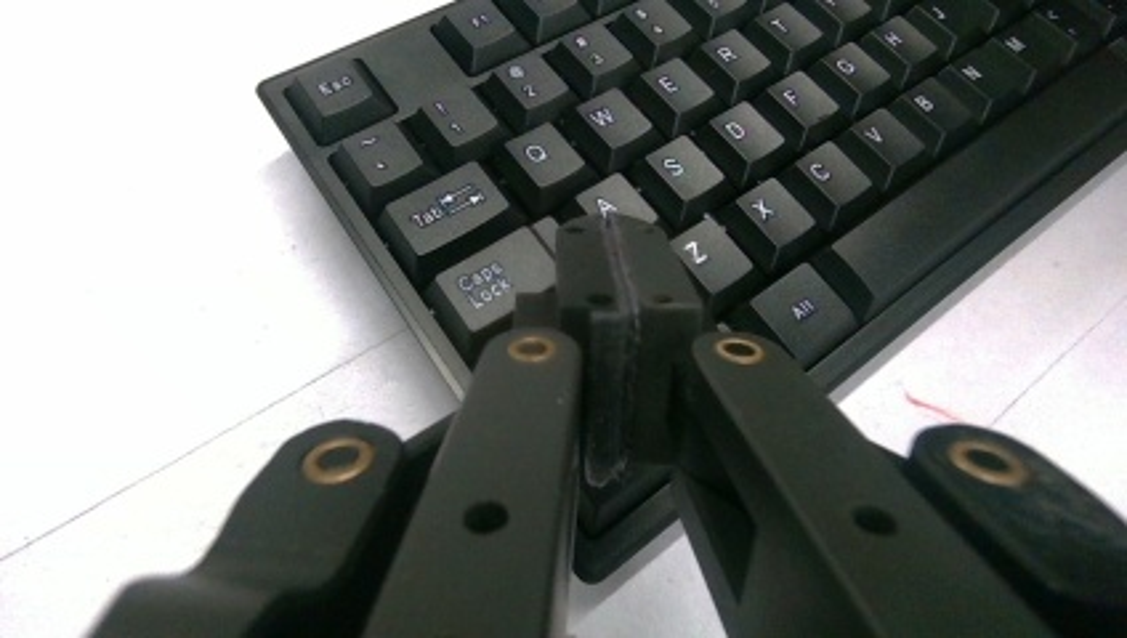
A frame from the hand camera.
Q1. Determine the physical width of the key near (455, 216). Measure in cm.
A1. about 1.6 cm

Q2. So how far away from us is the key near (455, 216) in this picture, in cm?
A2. about 11.5 cm

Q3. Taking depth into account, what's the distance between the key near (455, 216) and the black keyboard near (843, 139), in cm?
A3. about 9.2 cm

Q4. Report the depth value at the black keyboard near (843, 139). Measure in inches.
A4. about 5.3 in

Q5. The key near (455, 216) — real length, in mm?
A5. about 24 mm

